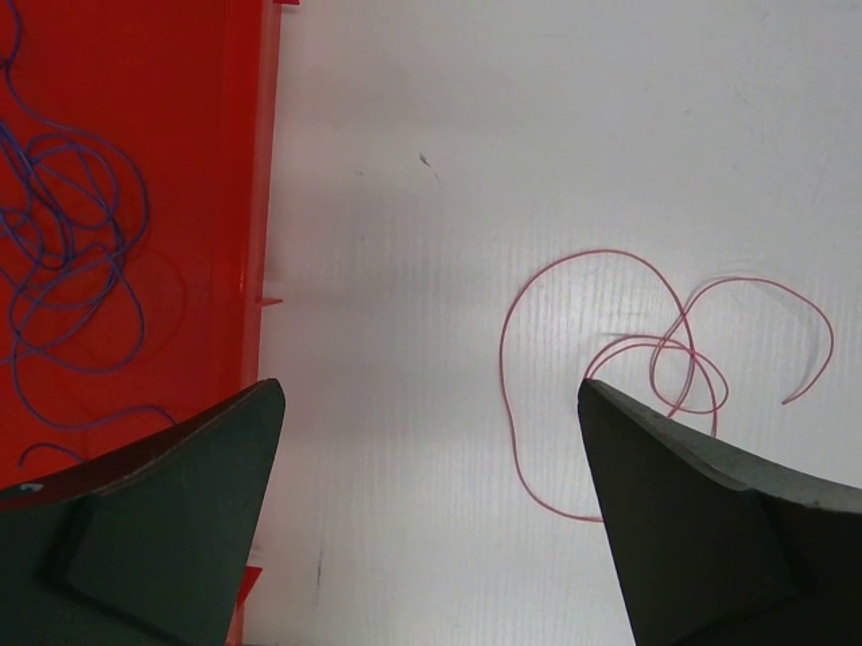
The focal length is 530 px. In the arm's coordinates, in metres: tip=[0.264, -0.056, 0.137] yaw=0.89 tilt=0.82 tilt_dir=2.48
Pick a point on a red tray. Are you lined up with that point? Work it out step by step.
Red tray: at (169, 80)
Spot straight below the gripper: (438, 347)
Offset right in the picture: about -0.137 m
Offset up in the picture: about 0.137 m
Picture right, in the arm's axes = (cos(yaw), sin(yaw)) = (cos(0.89), sin(0.89)) = (0.629, 0.777)
Picture up, in the arm's axes = (-sin(yaw), cos(yaw)) = (-0.777, 0.629)
Move = offset right * picture right + offset up * picture up = -0.137 * (0.629, 0.777) + 0.137 * (-0.777, 0.629) = (-0.193, -0.020) m
Goal = tip + move = (0.264, -0.056) + (-0.193, -0.020) = (0.071, -0.076) m
Distance to move = sqrt((-0.193)^2 + (-0.020)^2) = 0.194 m
Lined up (within 0.02 m)? 0.194 >= 0.02, so no
